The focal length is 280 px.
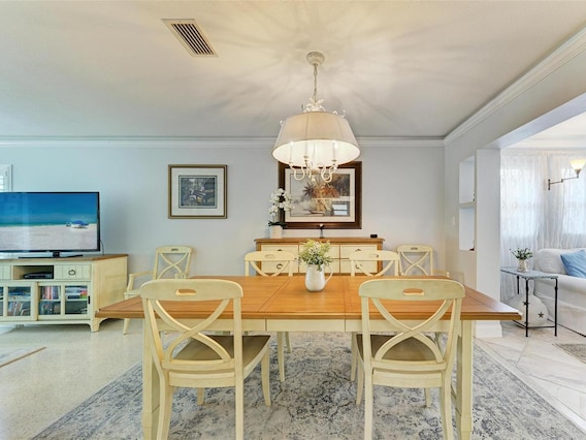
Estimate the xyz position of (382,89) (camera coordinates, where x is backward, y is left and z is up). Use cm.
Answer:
(-247, -79, 115)

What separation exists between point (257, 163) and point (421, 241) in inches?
101

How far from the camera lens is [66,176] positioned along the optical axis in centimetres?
417

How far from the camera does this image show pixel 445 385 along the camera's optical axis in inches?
54.5

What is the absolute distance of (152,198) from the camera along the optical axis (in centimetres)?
412

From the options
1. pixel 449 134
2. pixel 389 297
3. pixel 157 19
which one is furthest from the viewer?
pixel 449 134

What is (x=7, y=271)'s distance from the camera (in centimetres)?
344

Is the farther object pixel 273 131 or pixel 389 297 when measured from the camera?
pixel 273 131

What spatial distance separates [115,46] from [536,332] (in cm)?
477

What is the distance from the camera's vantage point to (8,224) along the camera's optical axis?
3.69 meters

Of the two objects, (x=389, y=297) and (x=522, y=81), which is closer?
(x=389, y=297)

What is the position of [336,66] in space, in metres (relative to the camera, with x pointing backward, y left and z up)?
(-2.11, -0.33, 1.15)

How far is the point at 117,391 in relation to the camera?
215 centimetres

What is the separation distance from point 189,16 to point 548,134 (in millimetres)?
4471

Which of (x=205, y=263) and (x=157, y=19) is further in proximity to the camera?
(x=205, y=263)

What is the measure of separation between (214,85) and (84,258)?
8.76 ft

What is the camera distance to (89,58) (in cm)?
214

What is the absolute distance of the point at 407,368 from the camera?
4.55ft

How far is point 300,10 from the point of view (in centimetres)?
159

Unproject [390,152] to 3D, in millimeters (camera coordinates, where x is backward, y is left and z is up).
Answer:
(-3940, -1380, 953)

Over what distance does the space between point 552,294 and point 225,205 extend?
4.34m

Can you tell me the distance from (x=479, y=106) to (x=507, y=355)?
243 centimetres

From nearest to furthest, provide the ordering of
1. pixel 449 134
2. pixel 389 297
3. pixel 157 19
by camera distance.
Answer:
pixel 389 297, pixel 157 19, pixel 449 134
